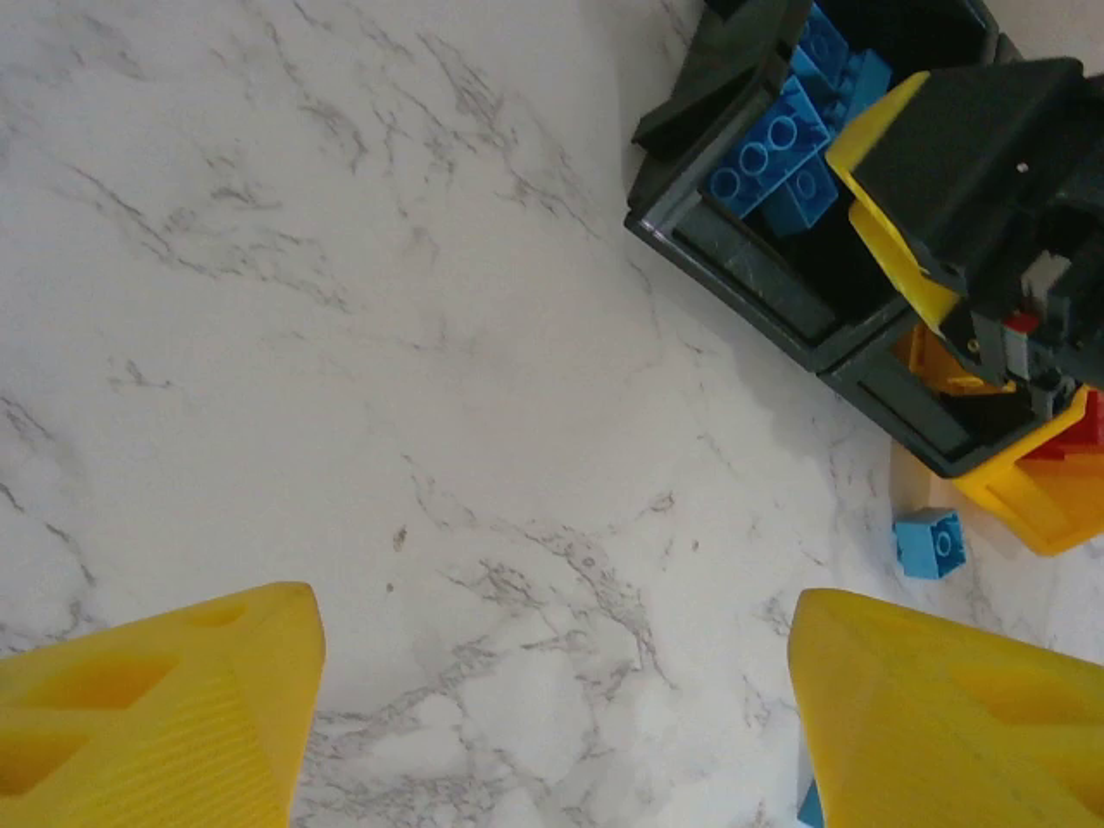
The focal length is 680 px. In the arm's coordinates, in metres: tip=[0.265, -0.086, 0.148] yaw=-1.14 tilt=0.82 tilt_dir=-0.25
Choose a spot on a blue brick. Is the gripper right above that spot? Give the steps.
Blue brick: at (787, 137)
Going straight down, the gripper lands at: (307, 536)
Gap right in the picture ≈ 0.178 m
Gap up in the picture ≈ 0.162 m
Picture right, in the arm's axes = (cos(yaw), sin(yaw)) = (cos(-1.14), sin(-1.14)) = (0.418, -0.909)
Picture up, in the arm's axes = (-sin(yaw), cos(yaw)) = (0.909, 0.418)
Move = gap right × picture right + gap up × picture up = 0.178 × (0.418, -0.909) + 0.162 × (0.909, 0.418) = (0.222, -0.094) m
New position = tip + move = (0.265, -0.086) + (0.222, -0.094) = (0.487, -0.180) m
Distance to move = √(0.222² + (-0.094)²) = 0.241 m
Lined up (within 0.02 m)? 0.241 ≥ 0.02, so no
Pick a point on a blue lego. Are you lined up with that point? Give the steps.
Blue lego: at (928, 535)
Going straight down, the gripper lands at: (307, 536)
Gap right in the picture ≈ 0.313 m
Gap up in the picture ≈ -0.011 m
Picture right, in the arm's axes = (cos(yaw), sin(yaw)) = (cos(-1.14), sin(-1.14)) = (0.418, -0.909)
Picture up, in the arm's axes = (-sin(yaw), cos(yaw)) = (0.909, 0.418)
Move = gap right × picture right + gap up × picture up = 0.313 × (0.418, -0.909) + (-0.011) × (0.909, 0.418) = (0.121, -0.289) m
New position = tip + move = (0.265, -0.086) + (0.121, -0.289) = (0.386, -0.375) m
Distance to move = √(0.121² + (-0.289)²) = 0.313 m
Lined up (within 0.02 m)? 0.313 ≥ 0.02, so no
